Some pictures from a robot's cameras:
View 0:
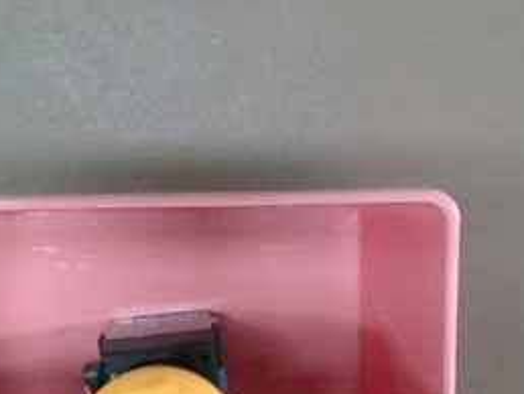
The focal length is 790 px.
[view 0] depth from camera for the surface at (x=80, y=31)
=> ~9.9 inches.
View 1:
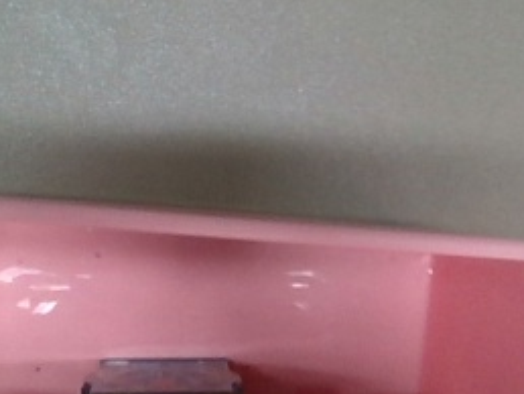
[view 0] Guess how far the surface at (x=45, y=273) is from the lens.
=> ~10.0 inches.
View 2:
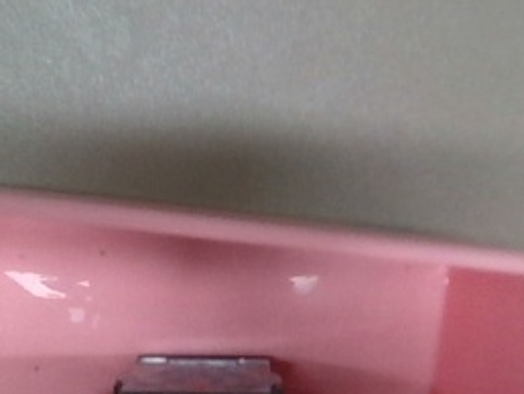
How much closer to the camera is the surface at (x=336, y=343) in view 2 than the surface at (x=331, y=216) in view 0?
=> 2.5 inches.
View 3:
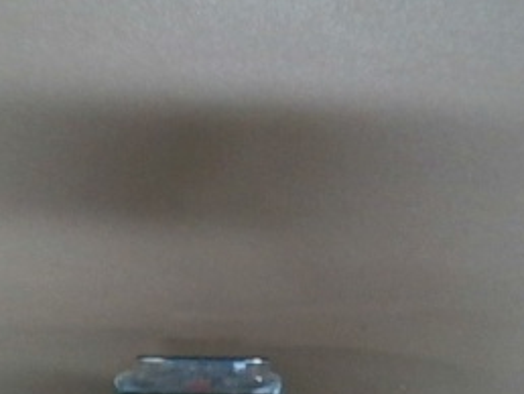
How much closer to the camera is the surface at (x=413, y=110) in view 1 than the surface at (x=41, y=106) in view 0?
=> 1.9 inches.
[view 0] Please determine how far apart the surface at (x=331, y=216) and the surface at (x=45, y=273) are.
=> ~3.8 inches.
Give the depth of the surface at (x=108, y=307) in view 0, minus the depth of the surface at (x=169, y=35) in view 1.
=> 2.5 inches.
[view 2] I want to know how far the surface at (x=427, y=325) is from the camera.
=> ~8.0 inches.
